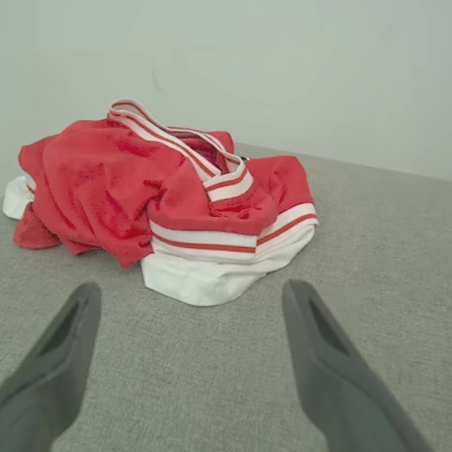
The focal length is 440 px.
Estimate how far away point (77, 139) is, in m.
0.340
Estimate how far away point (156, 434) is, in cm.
20.9
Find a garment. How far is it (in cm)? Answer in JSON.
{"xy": [139, 188], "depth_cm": 28.5}
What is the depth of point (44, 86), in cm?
73.8
